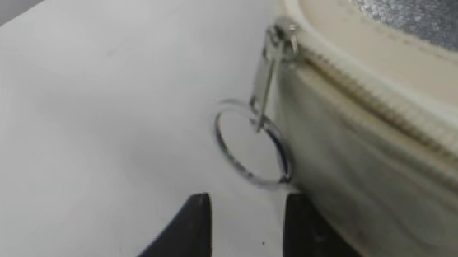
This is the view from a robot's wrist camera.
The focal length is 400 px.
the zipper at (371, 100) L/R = right
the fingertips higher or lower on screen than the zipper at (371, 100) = lower
